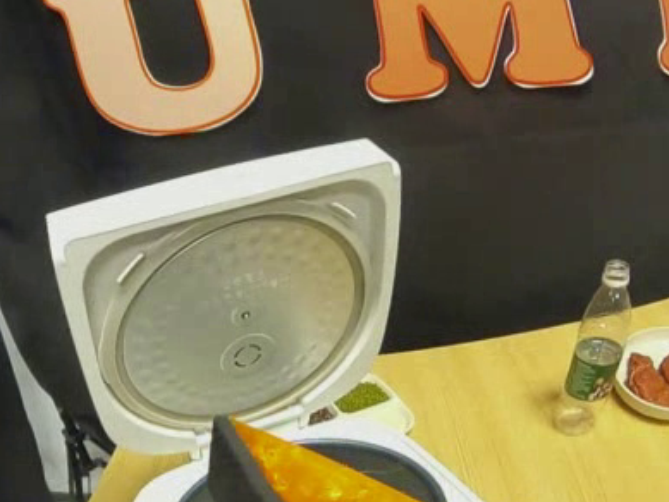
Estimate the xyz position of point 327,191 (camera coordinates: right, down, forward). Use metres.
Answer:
(-0.004, -0.040, 0.333)

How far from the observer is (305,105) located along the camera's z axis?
748 mm

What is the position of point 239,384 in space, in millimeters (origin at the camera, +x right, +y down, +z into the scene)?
(-64, 112, 395)

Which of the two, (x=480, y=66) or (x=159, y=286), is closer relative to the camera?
(x=159, y=286)

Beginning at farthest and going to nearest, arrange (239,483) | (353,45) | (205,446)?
(353,45)
(205,446)
(239,483)

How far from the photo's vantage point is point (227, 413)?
0.41 m

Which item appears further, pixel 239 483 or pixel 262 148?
pixel 262 148

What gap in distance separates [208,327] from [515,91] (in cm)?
60.5

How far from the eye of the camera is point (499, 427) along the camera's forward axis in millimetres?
626

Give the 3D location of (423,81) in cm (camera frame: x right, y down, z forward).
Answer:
(14.1, -25.1, 73.0)

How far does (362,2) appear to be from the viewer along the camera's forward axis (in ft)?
2.24

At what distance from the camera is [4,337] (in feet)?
2.99

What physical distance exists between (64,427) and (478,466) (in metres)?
0.93

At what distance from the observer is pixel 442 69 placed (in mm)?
723

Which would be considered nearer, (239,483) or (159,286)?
(239,483)

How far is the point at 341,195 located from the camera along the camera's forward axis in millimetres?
338

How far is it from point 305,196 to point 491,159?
527 mm

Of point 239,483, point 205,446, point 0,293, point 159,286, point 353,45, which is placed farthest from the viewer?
point 0,293

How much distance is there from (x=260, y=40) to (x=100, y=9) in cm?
24.7

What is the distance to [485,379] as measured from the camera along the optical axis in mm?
725

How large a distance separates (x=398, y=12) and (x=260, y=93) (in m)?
0.24

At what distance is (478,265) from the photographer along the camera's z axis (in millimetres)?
842

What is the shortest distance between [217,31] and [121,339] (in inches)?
21.80
